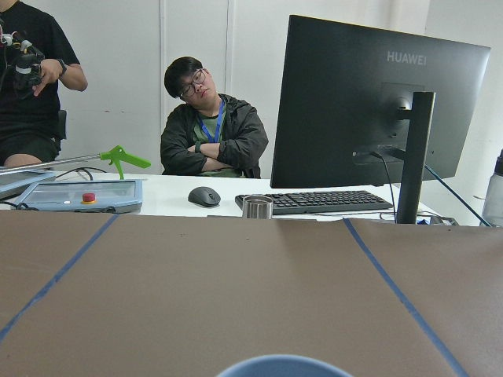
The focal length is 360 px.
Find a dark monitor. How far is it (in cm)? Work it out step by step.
Position in the image: (351, 76)
Edges: (370, 184), (390, 30)
Size in pixels = sqrt((390 - 370)**2 + (184 - 30)**2) = 155 px
Actual size ~ 31.2 cm
Distance = focal length * actual size / size in pixels = 360 * 31.2 / 155 = 72.5 cm
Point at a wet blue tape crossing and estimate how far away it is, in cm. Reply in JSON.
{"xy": [427, 329], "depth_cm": 36.6}
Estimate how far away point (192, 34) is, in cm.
235.7
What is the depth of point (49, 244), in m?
0.502
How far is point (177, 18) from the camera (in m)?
2.325
